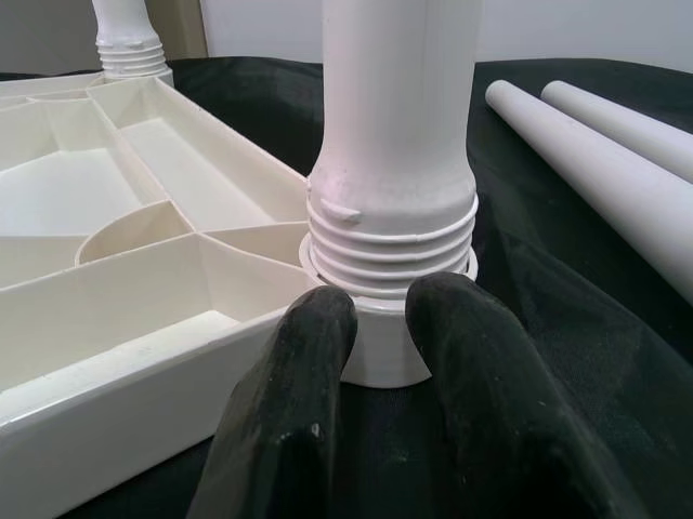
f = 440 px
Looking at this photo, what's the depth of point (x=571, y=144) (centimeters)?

Approx. 24.5 centimeters.

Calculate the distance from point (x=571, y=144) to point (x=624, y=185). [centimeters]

Approx. 5.9 centimeters.

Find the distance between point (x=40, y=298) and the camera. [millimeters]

Approx. 124 millimeters.

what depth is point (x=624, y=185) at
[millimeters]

Approx. 194 millimeters.

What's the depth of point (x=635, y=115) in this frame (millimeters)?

Approx. 285 millimeters.

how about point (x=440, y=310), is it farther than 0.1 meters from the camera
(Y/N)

N.

